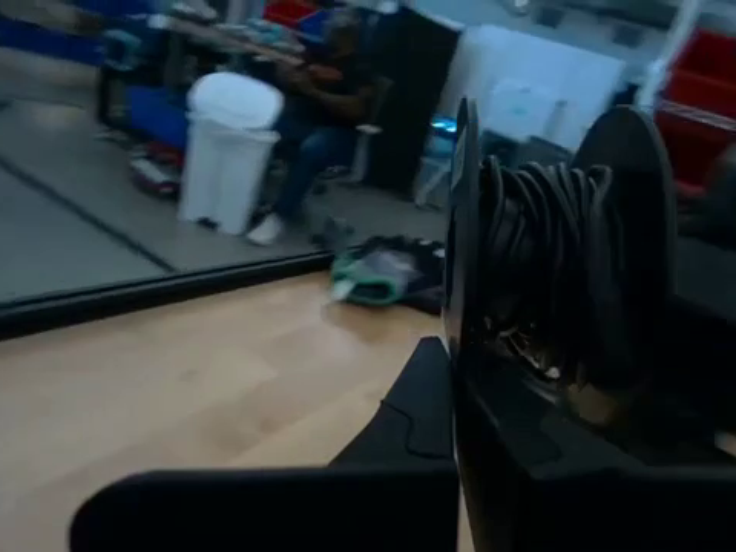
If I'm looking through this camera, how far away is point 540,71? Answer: approximately 426.7 cm
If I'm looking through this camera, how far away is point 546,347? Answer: approximately 11.5 cm
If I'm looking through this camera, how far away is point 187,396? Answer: approximately 33.7 cm
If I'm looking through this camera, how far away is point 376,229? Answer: approximately 356.1 cm
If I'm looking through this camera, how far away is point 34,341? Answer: approximately 34.7 cm
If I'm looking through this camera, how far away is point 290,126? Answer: approximately 298.7 cm
